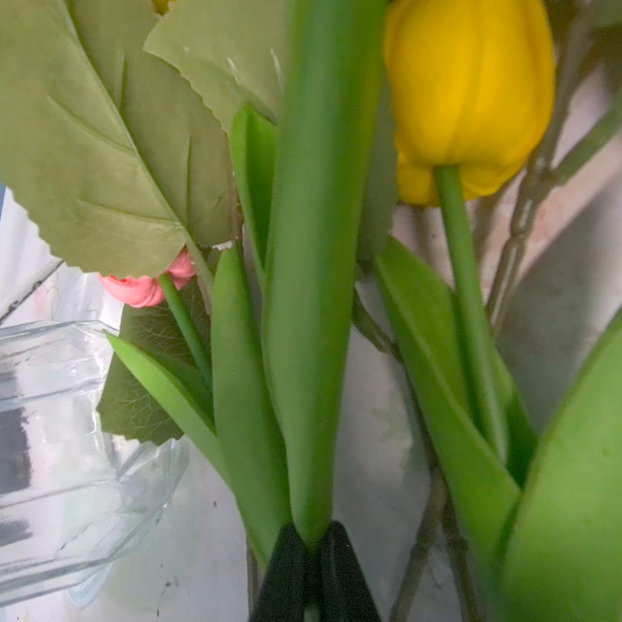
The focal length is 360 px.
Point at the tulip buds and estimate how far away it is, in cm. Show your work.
Position in the image: (469, 81)
Edges: (391, 95), (555, 78)
Apparent span = sqrt((555 - 391)**2 + (95 - 78)**2) = 165 px
True span ~ 3.1 cm
Depth = focal length * true span / apparent span = 360 * 3.1 / 165 = 6.8 cm
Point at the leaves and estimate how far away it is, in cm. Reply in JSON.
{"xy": [84, 142], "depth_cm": 10.1}
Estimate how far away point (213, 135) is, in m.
0.111
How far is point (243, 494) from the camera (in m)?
0.098
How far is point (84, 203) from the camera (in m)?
0.103
